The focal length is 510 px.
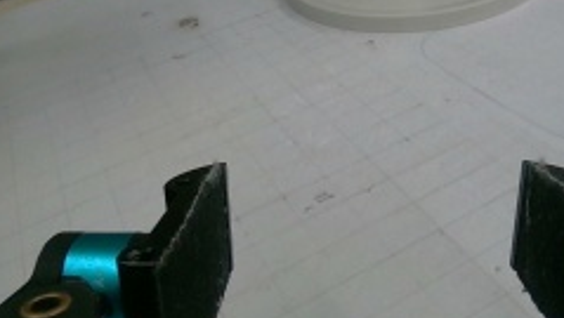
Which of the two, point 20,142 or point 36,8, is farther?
point 36,8

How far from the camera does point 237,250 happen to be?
0.222m

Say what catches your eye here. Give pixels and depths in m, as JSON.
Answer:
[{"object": "white gridded mat", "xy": [388, 147], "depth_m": 0.255}]

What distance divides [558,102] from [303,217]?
14.7 cm

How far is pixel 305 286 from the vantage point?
0.658 feet

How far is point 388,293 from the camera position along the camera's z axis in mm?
190

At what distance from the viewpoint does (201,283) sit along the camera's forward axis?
8.7 centimetres

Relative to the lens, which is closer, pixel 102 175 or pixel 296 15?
pixel 102 175

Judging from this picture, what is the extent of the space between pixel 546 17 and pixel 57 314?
34.5 cm

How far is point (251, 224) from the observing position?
232 mm

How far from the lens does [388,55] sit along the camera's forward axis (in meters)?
0.322

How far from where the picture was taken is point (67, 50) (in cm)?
41.7

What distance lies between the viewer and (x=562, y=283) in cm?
8.2

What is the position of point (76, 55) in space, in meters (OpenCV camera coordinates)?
(-0.156, -0.079, 0.408)

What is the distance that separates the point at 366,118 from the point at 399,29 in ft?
0.316

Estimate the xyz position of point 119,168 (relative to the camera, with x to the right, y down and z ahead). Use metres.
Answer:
(-0.088, 0.005, 0.285)

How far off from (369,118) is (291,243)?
9.2cm

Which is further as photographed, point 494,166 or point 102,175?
point 102,175
